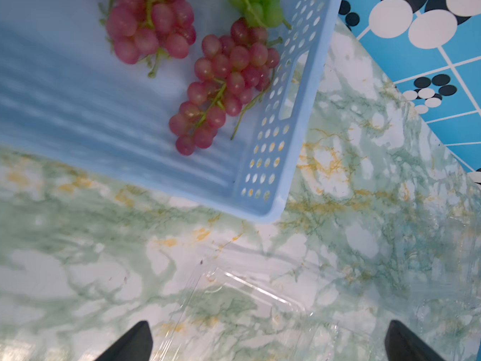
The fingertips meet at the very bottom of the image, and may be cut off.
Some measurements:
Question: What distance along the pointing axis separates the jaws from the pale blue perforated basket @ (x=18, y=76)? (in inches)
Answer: approximately 5.4 inches

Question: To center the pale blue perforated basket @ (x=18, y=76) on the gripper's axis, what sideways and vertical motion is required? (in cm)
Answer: 18.5 centimetres to the left, 8.3 centimetres up

